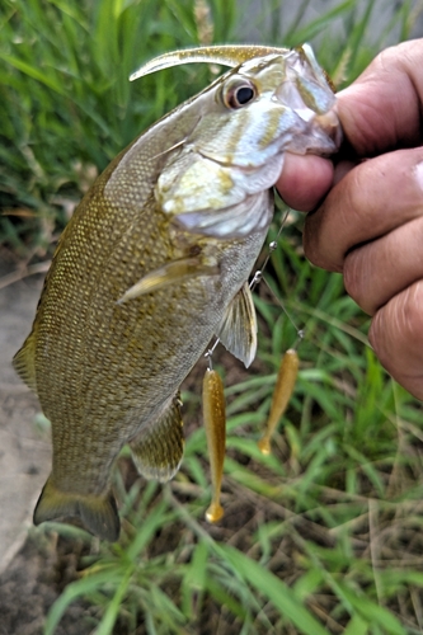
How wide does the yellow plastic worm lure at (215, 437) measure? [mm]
approximately 7 mm
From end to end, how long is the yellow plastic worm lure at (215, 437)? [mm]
approximately 63 mm
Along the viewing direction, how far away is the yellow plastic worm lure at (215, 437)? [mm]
approximately 335 mm
